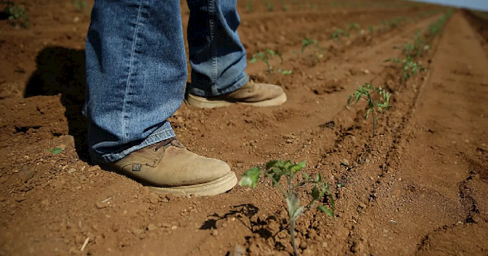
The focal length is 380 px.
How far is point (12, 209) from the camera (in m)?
0.625
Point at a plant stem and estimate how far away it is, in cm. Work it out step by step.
Location: (293, 237)
Edge pixels: (290, 217), (295, 255)
Apparent span = sqrt((295 - 290)**2 + (255 - 217)**2) = 38 px
True span ~ 5.8 cm
Distance from the camera = focal length * true span / apparent span = 380 * 5.8 / 38 = 58.0 cm
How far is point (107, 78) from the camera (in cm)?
62.3
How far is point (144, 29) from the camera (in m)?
0.617
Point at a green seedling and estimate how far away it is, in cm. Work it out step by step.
Location: (372, 103)
Edge pixels: (359, 85), (382, 112)
Apparent span = sqrt((382 - 359)**2 + (112 - 85)**2) = 35 px
True span ~ 8.7 cm
Distance from the camera = focal length * true span / apparent span = 380 * 8.7 / 35 = 94.5 cm
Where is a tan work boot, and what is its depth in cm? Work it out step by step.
Location: (175, 170)
Edge pixels: (103, 166), (236, 181)
Apparent span = sqrt((236 - 103)**2 + (181 - 166)**2) = 134 px
True span ~ 24.4 cm
Distance from the camera = focal length * true span / apparent span = 380 * 24.4 / 134 = 69.2 cm
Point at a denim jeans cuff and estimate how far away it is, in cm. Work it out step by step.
Location: (146, 143)
Edge pixels: (94, 162), (174, 131)
Apparent span = sqrt((174 - 94)**2 + (162 - 131)**2) = 86 px
True span ~ 15.7 cm
Distance from the camera = focal length * true span / apparent span = 380 * 15.7 / 86 = 69.4 cm
